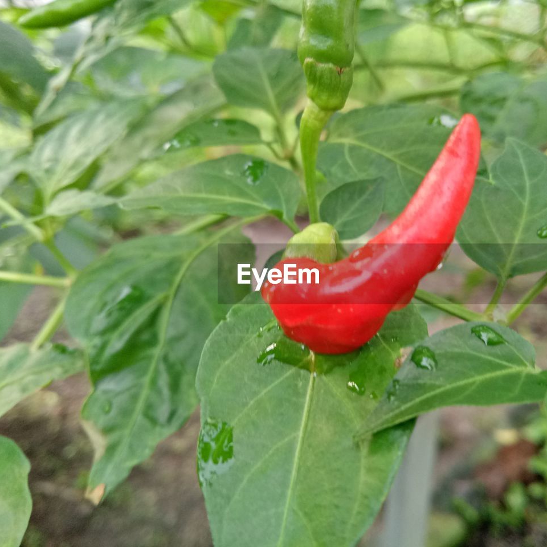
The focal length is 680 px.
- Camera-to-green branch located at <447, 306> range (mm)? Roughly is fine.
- approx. 124mm
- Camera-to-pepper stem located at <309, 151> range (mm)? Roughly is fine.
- approx. 119mm
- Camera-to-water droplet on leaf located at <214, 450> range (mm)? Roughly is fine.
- approx. 96mm
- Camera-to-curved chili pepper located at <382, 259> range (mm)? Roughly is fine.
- approx. 108mm
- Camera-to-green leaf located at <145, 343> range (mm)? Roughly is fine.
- approx. 144mm
